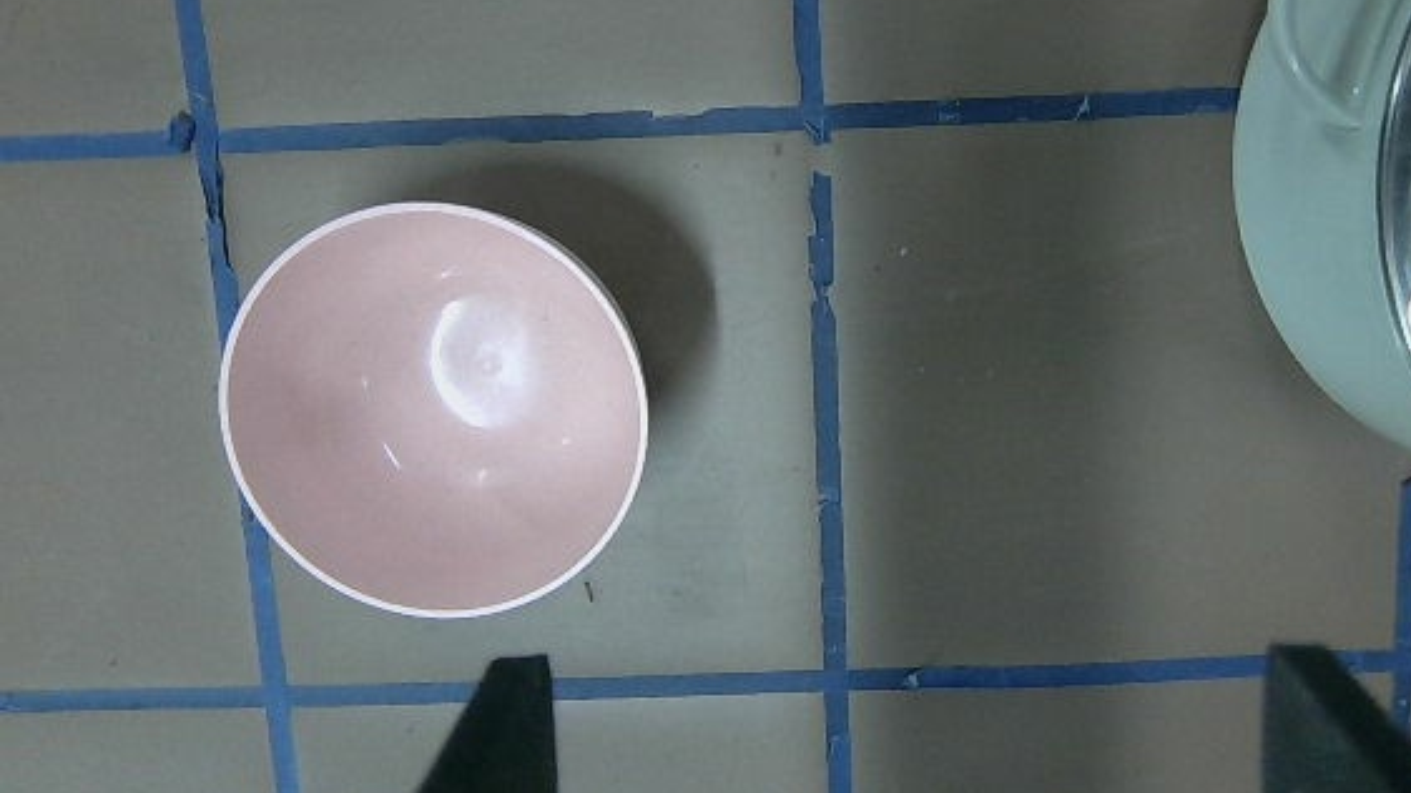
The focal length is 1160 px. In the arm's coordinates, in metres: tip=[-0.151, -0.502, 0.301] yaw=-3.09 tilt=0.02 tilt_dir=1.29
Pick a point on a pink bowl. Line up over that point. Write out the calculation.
Pink bowl: pixel (433, 397)
Spot straight below the gripper: (851, 311)
Error right in the picture ≈ -0.166 m
Error up in the picture ≈ -0.030 m
Picture right, in the arm's axes = (cos(yaw), sin(yaw)) = (cos(-3.09), sin(-3.09)) = (-0.999, -0.052)
Picture up, in the arm's axes = (-sin(yaw), cos(yaw)) = (0.052, -0.999)
Move = error right × picture right + error up × picture up = -0.166 × (-0.999, -0.052) + (-0.030) × (0.052, -0.999) = (0.164, 0.039) m
Goal = tip + move = (-0.151, -0.502) + (0.164, 0.039) = (0.013, -0.463) m
Length of the move = √(0.164² + 0.039²) = 0.169 m
Lined up to begin with (within 0.02 m)? 0.169 ≥ 0.02, so no
